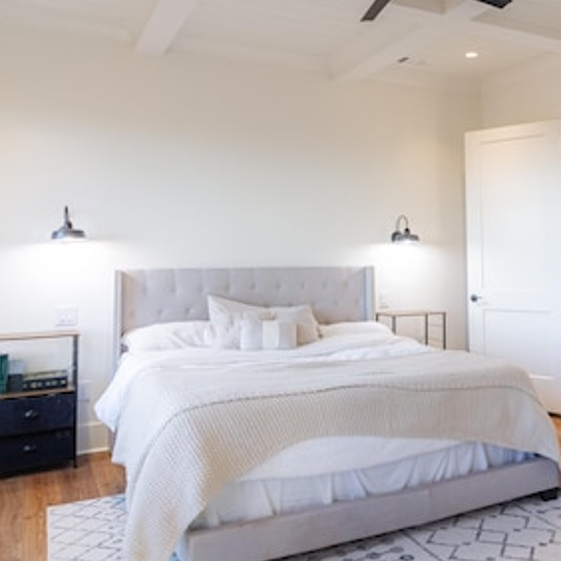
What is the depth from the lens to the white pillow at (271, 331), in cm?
395.5
